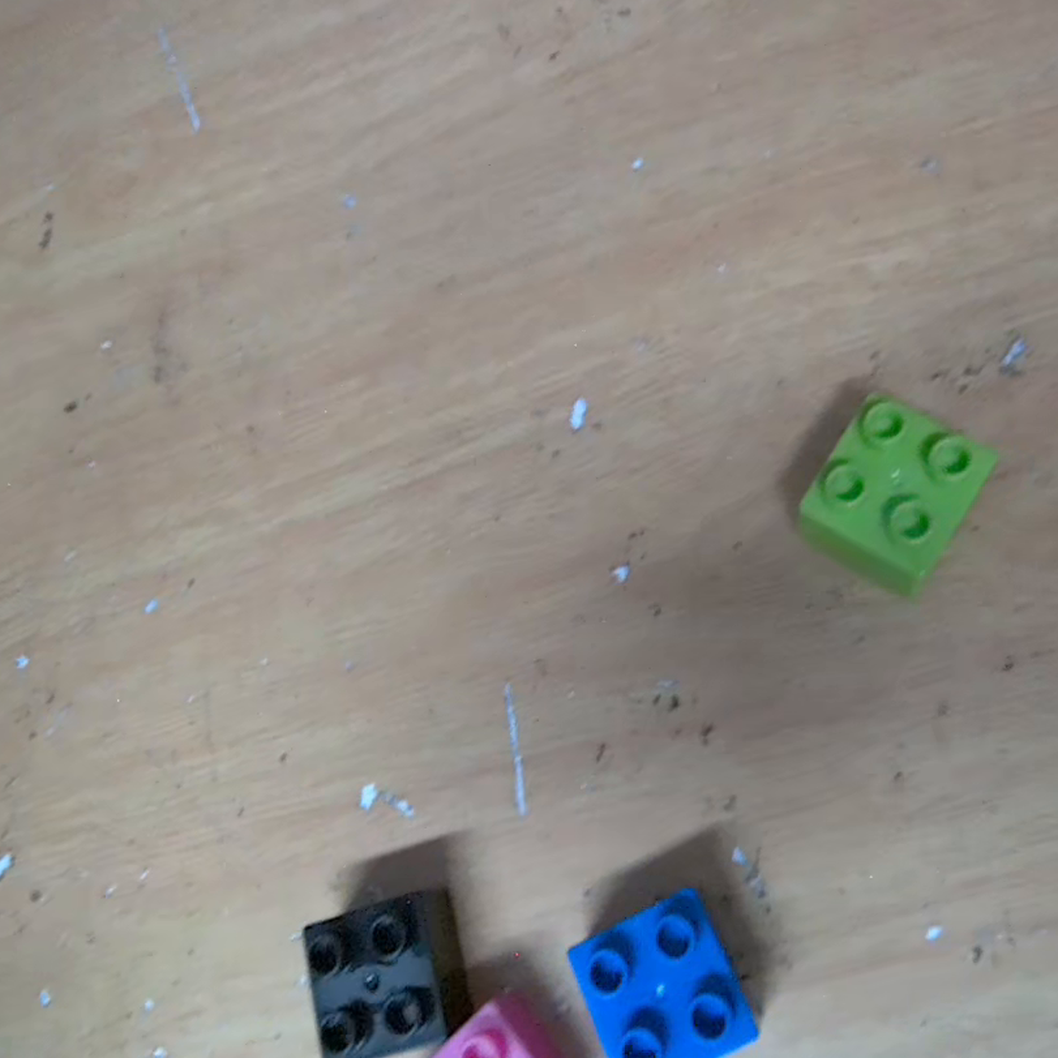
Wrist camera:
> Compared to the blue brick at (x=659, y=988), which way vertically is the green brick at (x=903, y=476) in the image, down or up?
Up
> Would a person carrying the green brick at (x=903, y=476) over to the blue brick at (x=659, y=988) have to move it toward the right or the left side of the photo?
Left
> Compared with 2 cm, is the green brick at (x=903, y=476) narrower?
No
